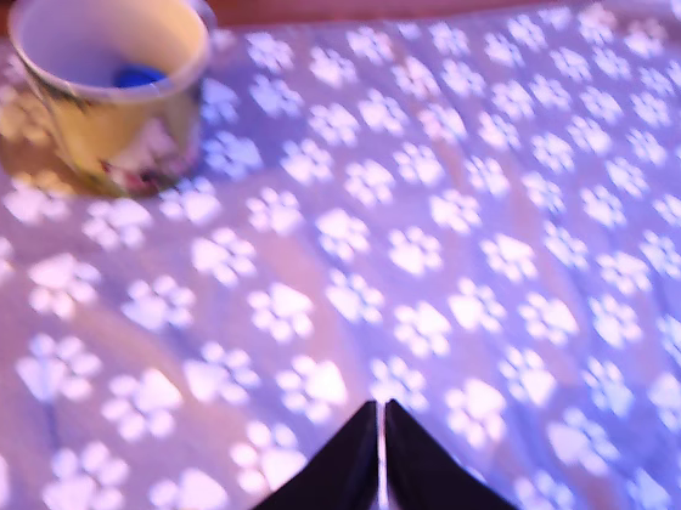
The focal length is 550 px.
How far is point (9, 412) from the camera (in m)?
0.233
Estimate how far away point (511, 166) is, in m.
0.369
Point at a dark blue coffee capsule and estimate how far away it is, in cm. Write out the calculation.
Location: (140, 77)
Endpoints: (116, 76), (164, 76)
Size in pixels = 164 − 116 = 48 px
Real size ≈ 2.7 cm
Depth = focal length × real size ÷ size in pixels = 550 × 2.7 ÷ 48 = 30.9 cm
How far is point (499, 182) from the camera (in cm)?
36.0
